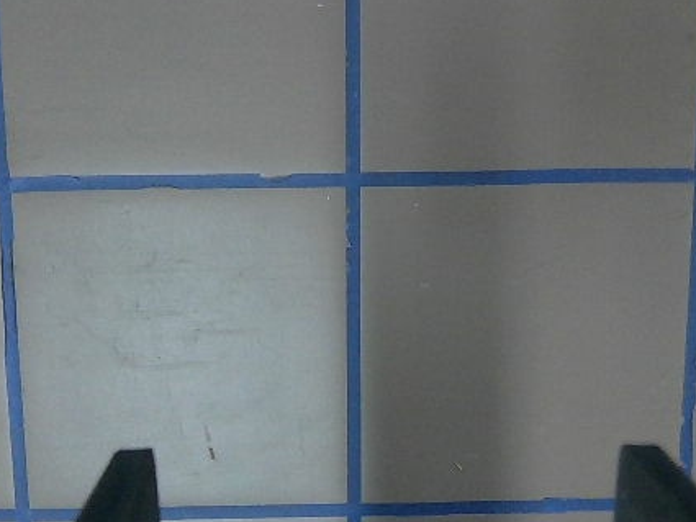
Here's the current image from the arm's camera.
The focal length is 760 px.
Find the real distance, not the image one, between pixel x=601, y=385 and pixel x=451, y=226. 15.5 cm.
So how far away from us is pixel x=572, y=418 in this picture? 53.8 cm.
camera to pixel x=524, y=64 distance pls 52.5 cm.
Pixel x=451, y=226 — depth? 52.8 cm.
Quick one: depth of pixel x=277, y=383? 52.7 cm.
